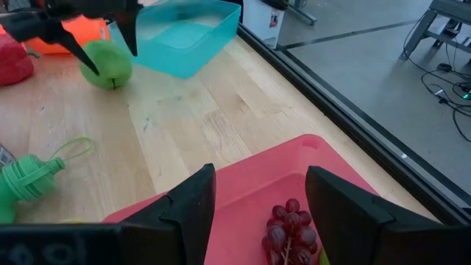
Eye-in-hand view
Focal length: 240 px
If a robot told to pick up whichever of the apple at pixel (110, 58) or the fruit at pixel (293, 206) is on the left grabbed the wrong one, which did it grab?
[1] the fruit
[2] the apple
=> 1
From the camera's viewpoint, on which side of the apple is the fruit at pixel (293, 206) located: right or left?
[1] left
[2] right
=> 2
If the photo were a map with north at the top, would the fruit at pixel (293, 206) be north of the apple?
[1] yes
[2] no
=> 2
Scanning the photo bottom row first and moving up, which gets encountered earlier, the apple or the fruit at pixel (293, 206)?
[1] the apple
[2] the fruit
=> 2
